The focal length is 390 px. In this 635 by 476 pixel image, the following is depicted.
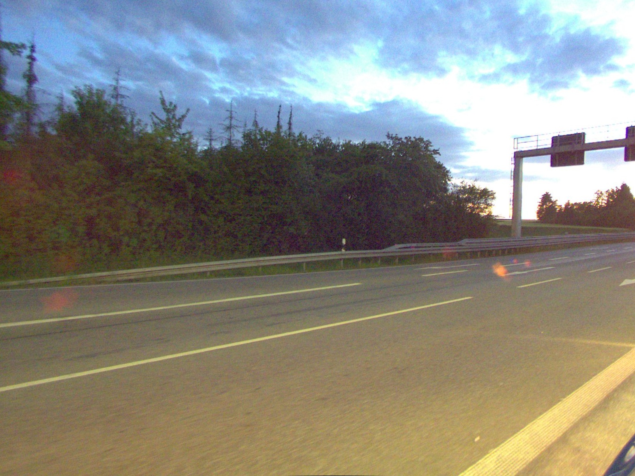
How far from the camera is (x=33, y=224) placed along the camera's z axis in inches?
587

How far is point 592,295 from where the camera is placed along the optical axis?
28.7 ft

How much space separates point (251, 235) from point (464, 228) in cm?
1757

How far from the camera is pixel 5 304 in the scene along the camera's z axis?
8.54 meters

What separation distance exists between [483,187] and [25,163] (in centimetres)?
2879

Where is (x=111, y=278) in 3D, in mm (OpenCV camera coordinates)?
(-6257, 1194, 12355)

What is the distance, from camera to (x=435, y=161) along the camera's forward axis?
26954 millimetres

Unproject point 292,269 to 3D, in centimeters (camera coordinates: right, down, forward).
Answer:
(-96, 119, 1546)

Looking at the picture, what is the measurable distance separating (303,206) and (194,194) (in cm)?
565

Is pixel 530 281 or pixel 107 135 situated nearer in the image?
pixel 530 281

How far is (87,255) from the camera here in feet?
50.3

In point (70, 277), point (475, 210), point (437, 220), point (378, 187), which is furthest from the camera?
point (475, 210)

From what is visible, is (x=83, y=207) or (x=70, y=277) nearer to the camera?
(x=70, y=277)

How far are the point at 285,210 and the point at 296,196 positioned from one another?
2.03m

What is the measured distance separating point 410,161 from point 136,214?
619 inches

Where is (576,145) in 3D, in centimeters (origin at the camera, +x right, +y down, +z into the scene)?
(1832, -631, 2696)

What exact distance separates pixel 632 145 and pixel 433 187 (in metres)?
13.5

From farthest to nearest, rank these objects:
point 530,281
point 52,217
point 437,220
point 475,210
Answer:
1. point 475,210
2. point 437,220
3. point 52,217
4. point 530,281

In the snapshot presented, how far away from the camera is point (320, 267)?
1821 cm

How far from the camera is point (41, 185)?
50.2 feet

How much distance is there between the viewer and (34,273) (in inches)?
554

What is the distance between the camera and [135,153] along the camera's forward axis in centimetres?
1685

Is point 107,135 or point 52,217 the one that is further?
point 107,135
